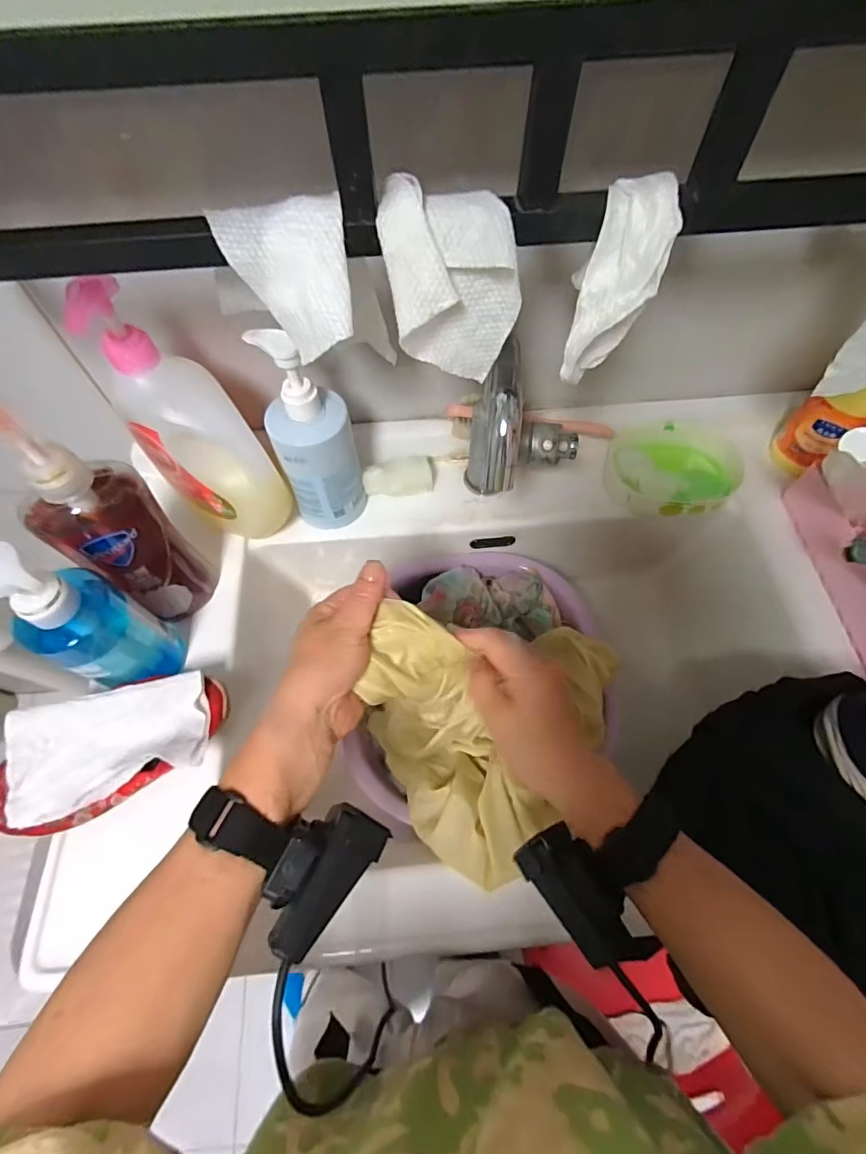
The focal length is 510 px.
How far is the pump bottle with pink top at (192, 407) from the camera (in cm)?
44.5
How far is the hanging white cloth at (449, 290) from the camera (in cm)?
31.3
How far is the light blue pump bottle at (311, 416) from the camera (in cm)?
47.3
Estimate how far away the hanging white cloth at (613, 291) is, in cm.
30.6
